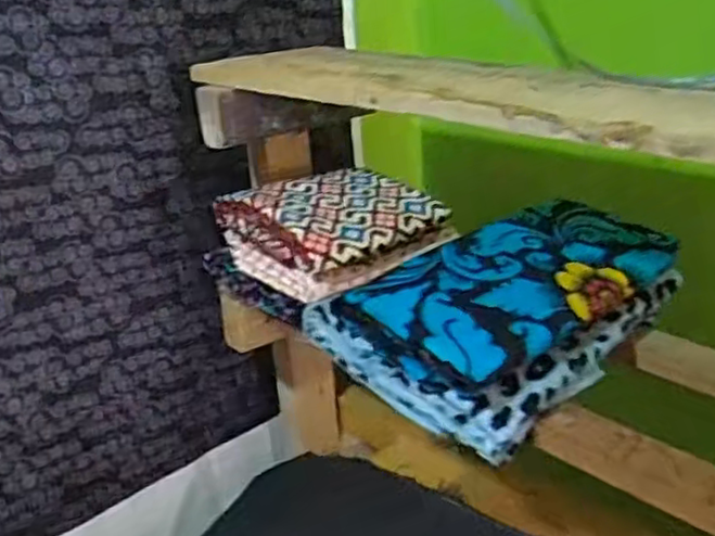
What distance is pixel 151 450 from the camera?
0.871 m

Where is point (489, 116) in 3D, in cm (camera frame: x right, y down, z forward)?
(8.8, -10.1, 48.8)

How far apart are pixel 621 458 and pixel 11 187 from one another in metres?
0.563

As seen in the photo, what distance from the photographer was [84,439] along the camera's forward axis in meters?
0.808

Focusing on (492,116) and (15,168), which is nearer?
(492,116)

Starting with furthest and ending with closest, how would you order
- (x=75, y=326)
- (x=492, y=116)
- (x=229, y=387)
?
(x=229, y=387) > (x=75, y=326) > (x=492, y=116)

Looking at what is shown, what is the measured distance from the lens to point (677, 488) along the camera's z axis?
457 millimetres

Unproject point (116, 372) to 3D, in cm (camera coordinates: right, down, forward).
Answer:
(-25.1, 10.8, 81.7)

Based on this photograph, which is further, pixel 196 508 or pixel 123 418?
pixel 196 508

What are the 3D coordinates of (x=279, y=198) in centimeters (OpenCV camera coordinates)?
(-7.1, -6.5, 69.6)

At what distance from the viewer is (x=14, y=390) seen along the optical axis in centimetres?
74.4

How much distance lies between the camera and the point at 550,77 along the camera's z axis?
22.01 inches

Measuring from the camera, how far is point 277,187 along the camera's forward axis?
2.383 feet

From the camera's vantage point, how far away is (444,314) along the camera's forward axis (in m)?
0.540

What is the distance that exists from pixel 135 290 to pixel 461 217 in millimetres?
518

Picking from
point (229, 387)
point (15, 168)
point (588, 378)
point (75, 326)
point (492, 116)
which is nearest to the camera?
point (492, 116)

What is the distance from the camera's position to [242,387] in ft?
3.050

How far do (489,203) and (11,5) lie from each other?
669 mm

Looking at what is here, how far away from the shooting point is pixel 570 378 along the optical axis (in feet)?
1.783

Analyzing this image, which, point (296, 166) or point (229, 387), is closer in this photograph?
point (296, 166)

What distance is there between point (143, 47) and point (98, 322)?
28.0 centimetres

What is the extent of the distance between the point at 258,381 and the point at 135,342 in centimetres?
17.3

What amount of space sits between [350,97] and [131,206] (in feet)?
1.018
